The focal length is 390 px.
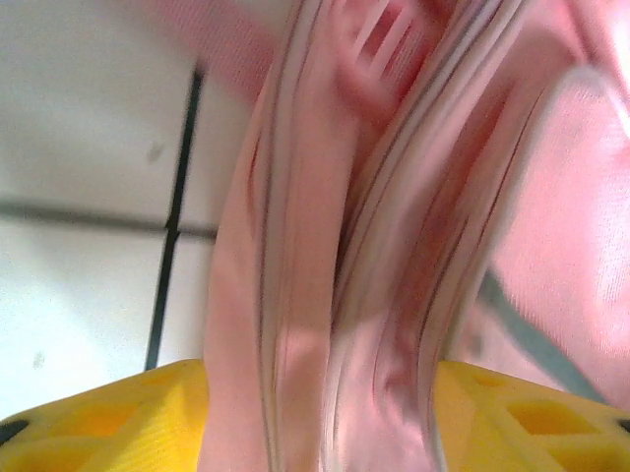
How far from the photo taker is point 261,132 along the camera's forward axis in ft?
0.418

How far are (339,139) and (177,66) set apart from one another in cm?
5.6

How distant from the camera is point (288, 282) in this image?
128 mm

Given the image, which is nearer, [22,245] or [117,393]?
[117,393]

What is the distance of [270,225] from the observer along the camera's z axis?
12.8 cm

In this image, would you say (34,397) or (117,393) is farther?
(34,397)

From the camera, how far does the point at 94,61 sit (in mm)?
110

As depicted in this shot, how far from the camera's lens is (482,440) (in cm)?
6.9

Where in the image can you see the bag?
(374, 246)

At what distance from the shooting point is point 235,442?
14.1cm

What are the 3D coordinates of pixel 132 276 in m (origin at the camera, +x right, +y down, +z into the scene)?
(-0.059, 0.013, 0.126)

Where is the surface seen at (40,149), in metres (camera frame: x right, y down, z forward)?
(-0.076, -0.025, 0.108)

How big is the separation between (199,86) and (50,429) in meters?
0.102

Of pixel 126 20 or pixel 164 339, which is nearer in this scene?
pixel 126 20

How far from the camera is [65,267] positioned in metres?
0.116

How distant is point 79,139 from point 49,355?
0.066 meters

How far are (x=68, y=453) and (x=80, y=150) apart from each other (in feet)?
0.279

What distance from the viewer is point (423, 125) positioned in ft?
0.417
